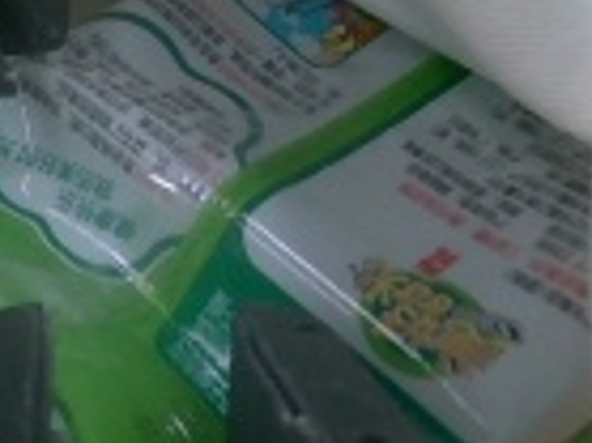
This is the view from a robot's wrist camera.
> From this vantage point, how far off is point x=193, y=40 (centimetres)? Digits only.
15.3
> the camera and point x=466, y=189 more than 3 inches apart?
yes
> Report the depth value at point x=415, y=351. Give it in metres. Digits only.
0.126
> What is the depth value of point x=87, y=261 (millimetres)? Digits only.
132
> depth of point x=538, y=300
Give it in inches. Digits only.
5.3
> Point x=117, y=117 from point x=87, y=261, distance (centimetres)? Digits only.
2.3
